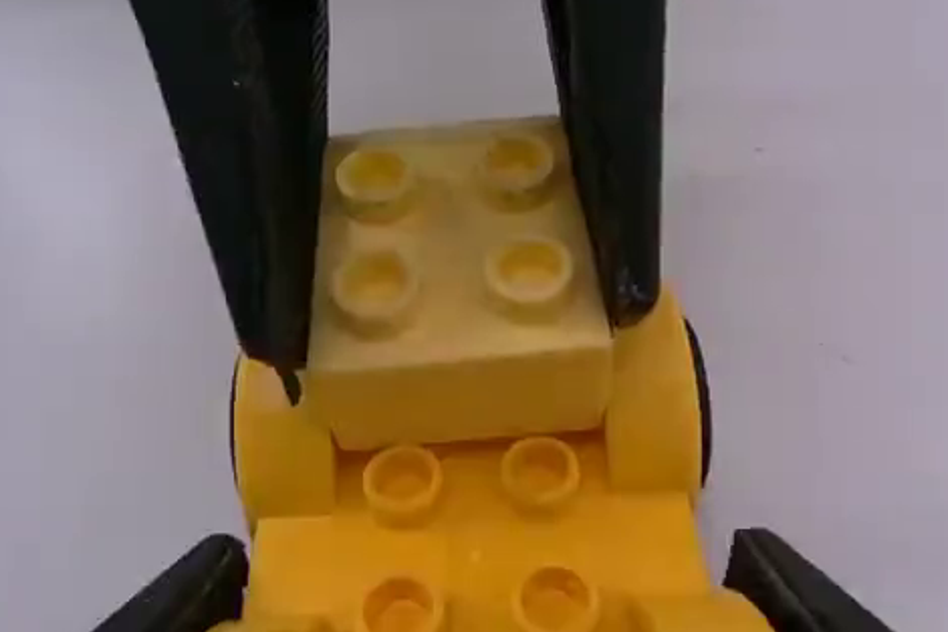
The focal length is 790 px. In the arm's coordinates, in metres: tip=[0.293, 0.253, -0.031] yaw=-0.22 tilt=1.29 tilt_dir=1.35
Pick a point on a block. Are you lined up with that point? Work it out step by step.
Block: pixel (454, 241)
Where the gripper would land if lowered straight down: (500, 578)
Gap right in the image ≈ -0.005 m
Gap up in the image ≈ 0.026 m
Image right, in the arm's axes = (cos(yaw), sin(yaw)) = (cos(-0.22), sin(-0.22)) = (0.976, -0.218)
Image up, in the arm's axes = (-sin(yaw), cos(yaw)) = (0.218, 0.976)
Move = gap right × image right + gap up × image up = -0.005 × (0.976, -0.218) + 0.026 × (0.218, 0.976) = (0.001, 0.026) m
Goal = tip + move = (0.293, 0.253) + (0.001, 0.026) = (0.294, 0.279) m
Length of the move = √(0.001² + 0.026²) = 0.026 m
Lined up (within 0.02 m)? 0.026 ≥ 0.02, so no
